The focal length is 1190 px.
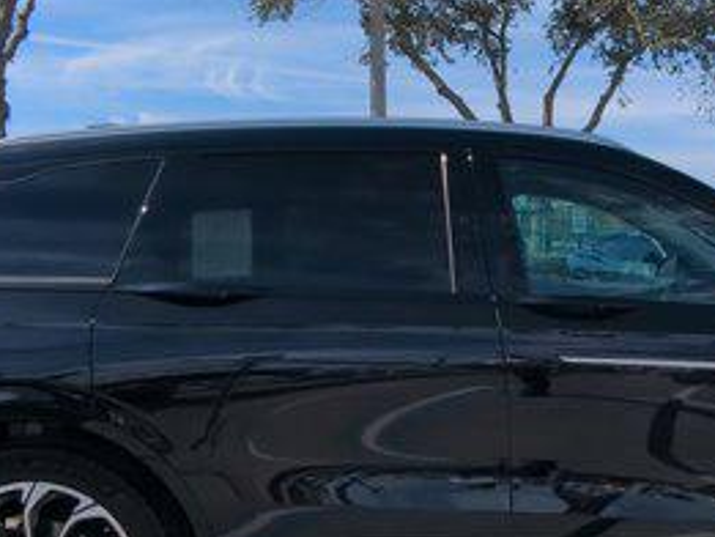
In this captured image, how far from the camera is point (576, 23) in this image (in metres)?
22.5

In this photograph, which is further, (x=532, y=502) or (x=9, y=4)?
(x=9, y=4)

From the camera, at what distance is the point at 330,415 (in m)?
3.69

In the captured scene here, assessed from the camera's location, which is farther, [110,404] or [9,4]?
[9,4]

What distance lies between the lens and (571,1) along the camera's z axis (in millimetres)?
22439

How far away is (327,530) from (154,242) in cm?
106

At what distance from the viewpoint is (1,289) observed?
395cm

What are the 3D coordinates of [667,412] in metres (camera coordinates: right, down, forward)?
(0.94, 0.44, 3.55)

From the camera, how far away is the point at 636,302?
3632mm

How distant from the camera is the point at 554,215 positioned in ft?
12.5

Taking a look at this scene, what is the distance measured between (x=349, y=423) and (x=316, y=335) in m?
0.29

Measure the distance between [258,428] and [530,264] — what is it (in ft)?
3.22

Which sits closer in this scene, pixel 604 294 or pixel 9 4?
pixel 604 294

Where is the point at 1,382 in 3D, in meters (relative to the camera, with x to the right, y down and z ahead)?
(-1.07, 0.36, 3.82)

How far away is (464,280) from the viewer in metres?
3.73

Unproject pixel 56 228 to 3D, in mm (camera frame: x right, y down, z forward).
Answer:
(-940, -115, 4001)

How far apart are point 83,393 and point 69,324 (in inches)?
8.7

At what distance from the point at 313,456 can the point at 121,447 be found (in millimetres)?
595

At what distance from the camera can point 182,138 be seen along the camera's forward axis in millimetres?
4059

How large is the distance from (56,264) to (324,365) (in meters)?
0.93

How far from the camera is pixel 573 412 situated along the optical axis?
11.8 ft
